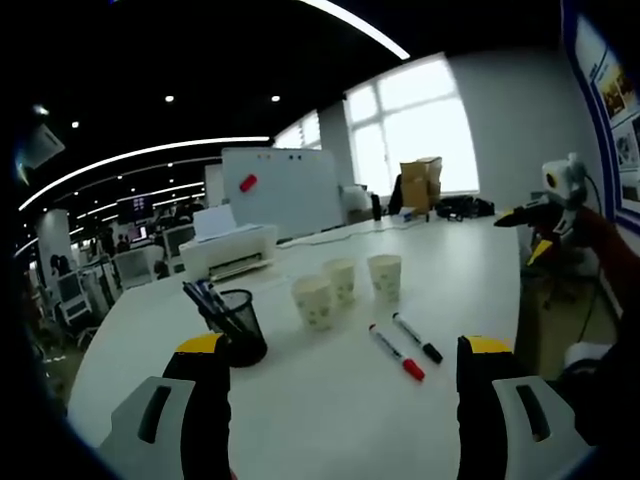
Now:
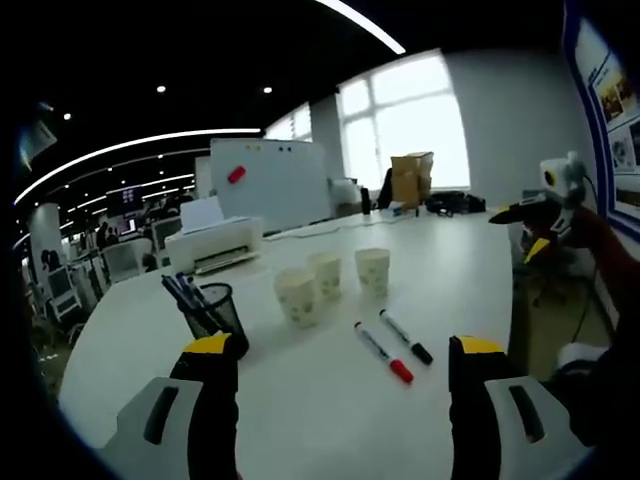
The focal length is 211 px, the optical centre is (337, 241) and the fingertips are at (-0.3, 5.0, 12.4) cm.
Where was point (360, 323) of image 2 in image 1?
[374, 326]
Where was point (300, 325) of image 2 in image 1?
[317, 328]
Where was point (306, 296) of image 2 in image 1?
[322, 300]
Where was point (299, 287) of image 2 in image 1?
[315, 292]
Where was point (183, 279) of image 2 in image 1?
[204, 285]
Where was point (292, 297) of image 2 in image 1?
[309, 302]
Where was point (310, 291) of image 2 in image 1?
[326, 296]
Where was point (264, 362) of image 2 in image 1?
[281, 365]
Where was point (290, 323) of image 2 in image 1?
[307, 327]
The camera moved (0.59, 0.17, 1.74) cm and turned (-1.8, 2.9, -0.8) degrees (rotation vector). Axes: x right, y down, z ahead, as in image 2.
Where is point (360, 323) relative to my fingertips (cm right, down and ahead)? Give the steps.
Match in image 1: (374, 326)
Lens distortion: small
With the camera's turn undone = (374, 326) rotated by (1.8, -2.9, 0.8) degrees = (362, 318)
Parallax in y = 318 − 323 = -5 px, too small to triangulate
Depth ≈ 30.4 cm
Right of the camera ≈ 3.5 cm
Down from the camera ≈ 12.6 cm
From the fingertips = (right, down, depth) − fingertips = (3.5, 12.6, 30.4) − (-0.3, 5.0, 12.4) = (3.8, 7.6, 18.0) cm
Is that point where the fingertips would close? no
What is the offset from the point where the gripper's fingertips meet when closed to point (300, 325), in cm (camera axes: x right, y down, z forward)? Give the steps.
Match in image 1: (317, 328)
Lens distortion: small
With the camera's turn undone = (317, 328) rotated by (1.8, -2.9, 0.8) degrees = (305, 320)
Parallax in x = 305 − 300 = 5 px, too small to triangulate
Depth ≈ 32.4 cm
Right of the camera ≈ -6.1 cm
Down from the camera ≈ 13.9 cm
From the fingertips = (right, down, depth) − fingertips = (-6.1, 13.9, 32.4) − (-0.3, 5.0, 12.4) = (-5.8, 8.9, 20.0) cm
Is that point where the fingertips would close? no
